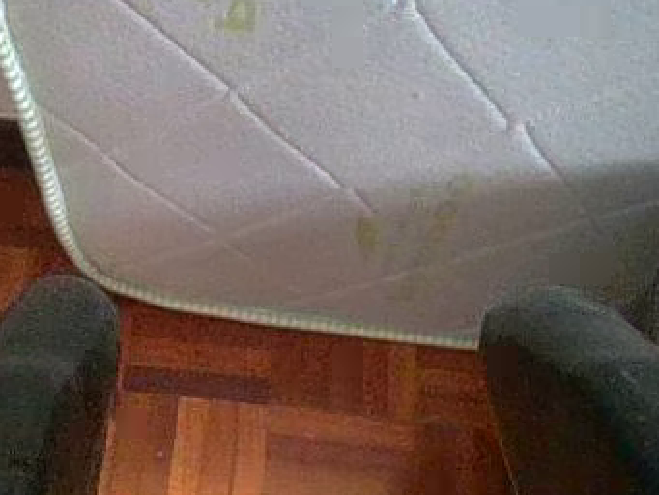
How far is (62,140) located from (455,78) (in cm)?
23.1

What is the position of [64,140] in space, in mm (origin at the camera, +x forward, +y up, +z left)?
(463, 65, 160)

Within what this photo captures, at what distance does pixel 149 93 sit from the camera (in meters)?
0.425

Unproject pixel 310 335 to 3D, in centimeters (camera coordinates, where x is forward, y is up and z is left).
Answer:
(69.0, -7.7, 1.8)

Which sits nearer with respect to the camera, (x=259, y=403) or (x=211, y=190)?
(x=211, y=190)

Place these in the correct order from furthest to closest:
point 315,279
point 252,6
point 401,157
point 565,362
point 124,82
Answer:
point 315,279 → point 401,157 → point 124,82 → point 252,6 → point 565,362

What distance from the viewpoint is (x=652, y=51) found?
39.0 cm

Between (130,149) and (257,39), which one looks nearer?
(257,39)

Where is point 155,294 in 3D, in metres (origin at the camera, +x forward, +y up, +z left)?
(0.653, -0.040, 0.148)

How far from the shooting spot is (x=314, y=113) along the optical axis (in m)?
0.436

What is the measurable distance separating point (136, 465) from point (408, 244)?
0.921 ft

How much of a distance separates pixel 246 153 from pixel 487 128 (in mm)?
139

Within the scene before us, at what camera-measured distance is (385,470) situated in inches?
25.40

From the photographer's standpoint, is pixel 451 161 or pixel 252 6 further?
pixel 451 161

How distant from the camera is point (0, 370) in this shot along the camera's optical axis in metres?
0.072

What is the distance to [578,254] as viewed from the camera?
549 millimetres

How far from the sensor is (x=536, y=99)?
1.384 ft

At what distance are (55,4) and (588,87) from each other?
0.877ft

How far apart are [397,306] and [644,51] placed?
1.005 ft

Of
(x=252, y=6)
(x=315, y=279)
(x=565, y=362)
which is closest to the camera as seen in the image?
(x=565, y=362)

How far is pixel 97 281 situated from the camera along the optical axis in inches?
25.00

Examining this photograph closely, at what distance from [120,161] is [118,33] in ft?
0.366

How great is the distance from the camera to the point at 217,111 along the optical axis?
43.7 centimetres
